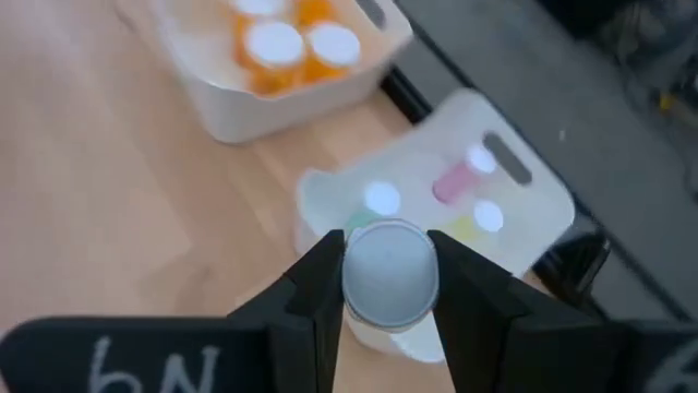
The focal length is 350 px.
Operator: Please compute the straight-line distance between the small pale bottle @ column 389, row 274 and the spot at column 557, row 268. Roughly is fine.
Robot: The distance separating the small pale bottle @ column 389, row 274 and the spot at column 557, row 268 is roughly 32 centimeters.
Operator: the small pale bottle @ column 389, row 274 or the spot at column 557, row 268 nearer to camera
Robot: Between the spot at column 557, row 268 and the small pale bottle @ column 389, row 274, the nearer to the camera turns out to be the small pale bottle @ column 389, row 274.
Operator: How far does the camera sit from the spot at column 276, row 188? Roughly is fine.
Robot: The spot at column 276, row 188 appears at a camera distance of 31 centimeters.
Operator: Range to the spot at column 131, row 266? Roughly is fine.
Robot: From the viewpoint of this photo, the spot at column 131, row 266 is 25 centimeters away.
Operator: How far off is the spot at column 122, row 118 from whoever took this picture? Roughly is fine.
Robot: The camera's distance to the spot at column 122, row 118 comes out to 30 centimeters.
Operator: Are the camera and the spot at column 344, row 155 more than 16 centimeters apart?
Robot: Yes
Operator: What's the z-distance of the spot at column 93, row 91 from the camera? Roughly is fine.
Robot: The scene depth at the spot at column 93, row 91 is 30 centimeters.
